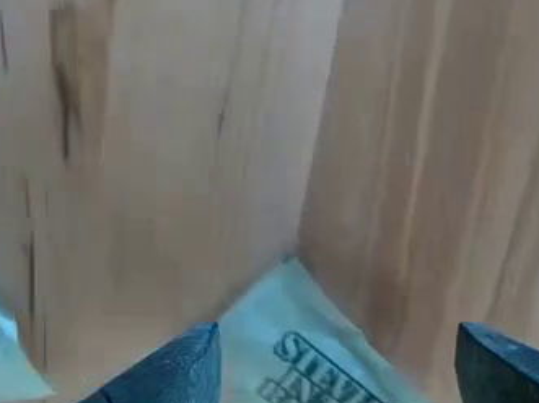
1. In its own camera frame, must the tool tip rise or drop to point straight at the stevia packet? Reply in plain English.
Down in the wrist-cam view.
